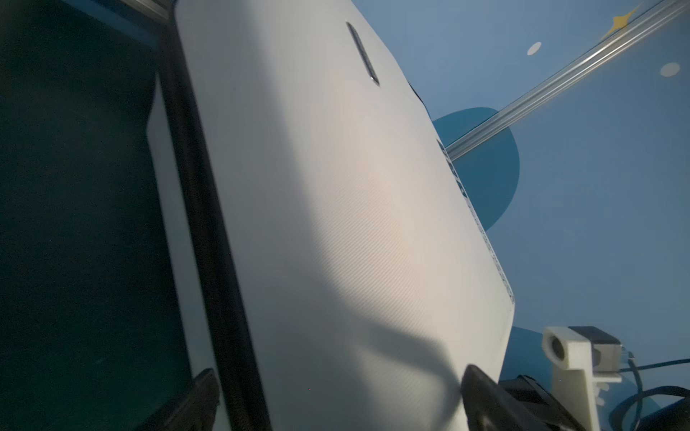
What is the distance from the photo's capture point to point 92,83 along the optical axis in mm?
237

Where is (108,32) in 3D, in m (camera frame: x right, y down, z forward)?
(-0.259, -0.205, 0.268)

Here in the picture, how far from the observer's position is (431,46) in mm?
450

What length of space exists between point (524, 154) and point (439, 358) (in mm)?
779

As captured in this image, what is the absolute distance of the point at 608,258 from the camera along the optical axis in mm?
552

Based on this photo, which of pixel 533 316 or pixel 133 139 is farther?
pixel 533 316

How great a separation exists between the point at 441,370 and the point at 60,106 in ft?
1.137

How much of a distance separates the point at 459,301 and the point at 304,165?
102 mm

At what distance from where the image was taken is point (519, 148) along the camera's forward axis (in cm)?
67.8

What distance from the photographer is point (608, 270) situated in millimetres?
550

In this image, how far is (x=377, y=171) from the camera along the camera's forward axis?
0.102m

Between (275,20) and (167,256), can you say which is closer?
(275,20)

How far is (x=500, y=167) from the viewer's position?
0.705m

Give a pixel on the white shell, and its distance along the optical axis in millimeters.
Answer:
[336,205], 89 millimeters

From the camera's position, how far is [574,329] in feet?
0.786

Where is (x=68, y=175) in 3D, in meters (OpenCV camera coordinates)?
(-0.224, -0.041, 0.198)

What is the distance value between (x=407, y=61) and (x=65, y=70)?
0.482 metres

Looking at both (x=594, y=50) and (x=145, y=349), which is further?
(x=594, y=50)
